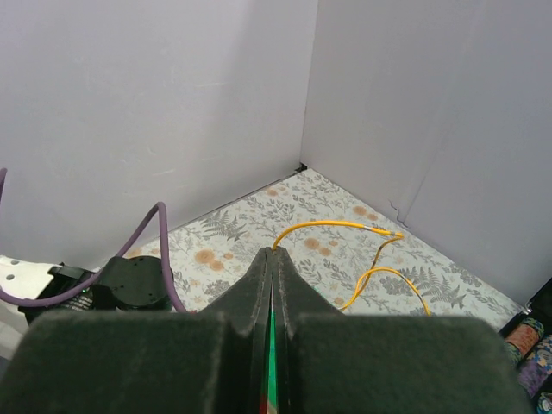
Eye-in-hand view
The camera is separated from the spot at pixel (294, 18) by 82 cm.
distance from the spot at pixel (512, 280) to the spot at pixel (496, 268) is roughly 4 cm
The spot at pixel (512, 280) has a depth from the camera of 76 cm.
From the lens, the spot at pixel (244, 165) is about 98 cm away.
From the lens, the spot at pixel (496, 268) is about 78 cm away.
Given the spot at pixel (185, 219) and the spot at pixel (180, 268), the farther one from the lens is the spot at pixel (185, 219).
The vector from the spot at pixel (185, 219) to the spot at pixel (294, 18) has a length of 59 cm.
